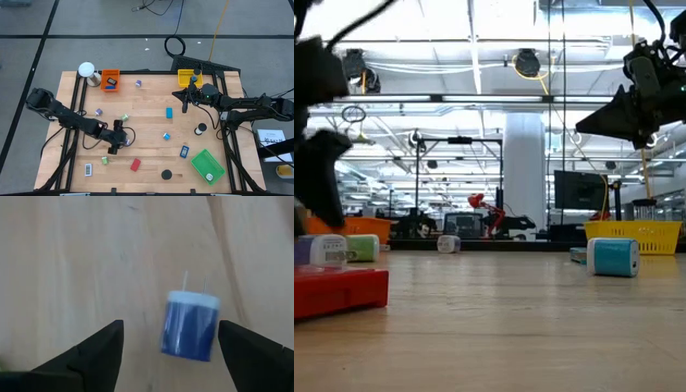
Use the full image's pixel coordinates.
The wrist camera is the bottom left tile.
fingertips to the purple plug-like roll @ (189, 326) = 0.009 meters
